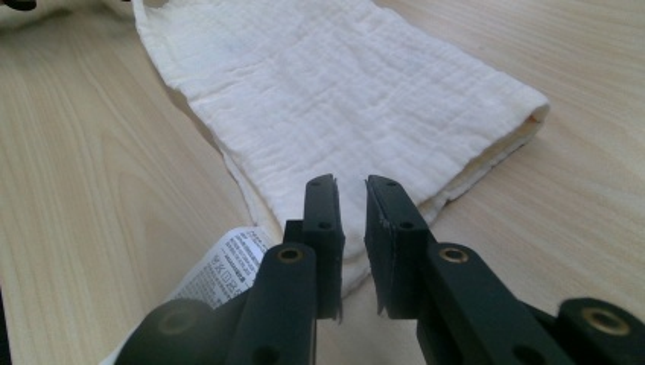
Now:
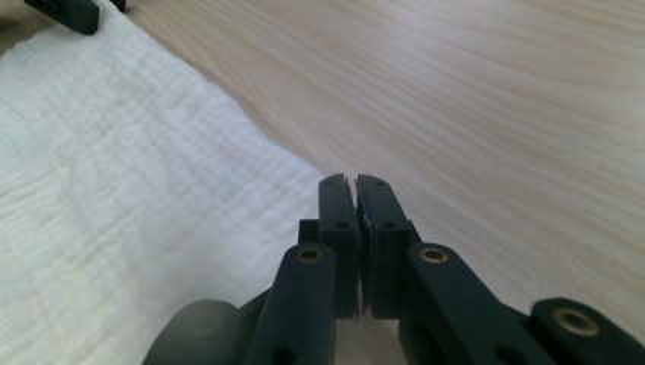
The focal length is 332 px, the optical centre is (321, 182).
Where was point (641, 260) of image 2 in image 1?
out of view
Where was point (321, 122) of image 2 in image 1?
[453, 41]
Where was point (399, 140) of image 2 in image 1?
[516, 51]
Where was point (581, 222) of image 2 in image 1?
out of view
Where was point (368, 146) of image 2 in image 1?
[493, 54]
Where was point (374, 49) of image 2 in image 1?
out of view
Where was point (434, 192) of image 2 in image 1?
[548, 79]
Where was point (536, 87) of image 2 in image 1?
[621, 18]
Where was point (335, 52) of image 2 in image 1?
out of view
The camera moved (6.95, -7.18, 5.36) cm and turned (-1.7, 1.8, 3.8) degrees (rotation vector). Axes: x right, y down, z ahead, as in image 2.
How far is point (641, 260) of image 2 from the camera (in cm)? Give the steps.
Same point in image 1: out of view, so can't triangulate
Estimated depth: about 10.0 cm
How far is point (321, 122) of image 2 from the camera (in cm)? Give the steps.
Same point in image 1: (453, 41)
Lens distortion: small
Without the rotation = (453, 41) rotated by (1.7, -1.8, -3.8) degrees = (433, 23)
Disparity in x = 433 - 321 = 112 px
Pixels from centre = 433 - 321 = 112 px
Depth = (focal length * move right - pixels from centre * move ahead) / disparity = (332 * 6.95 - 112 * 5.36) / 112 = (2307.4 - 600.32) / 112 = 1707.08 / 112 = 15.2 cm
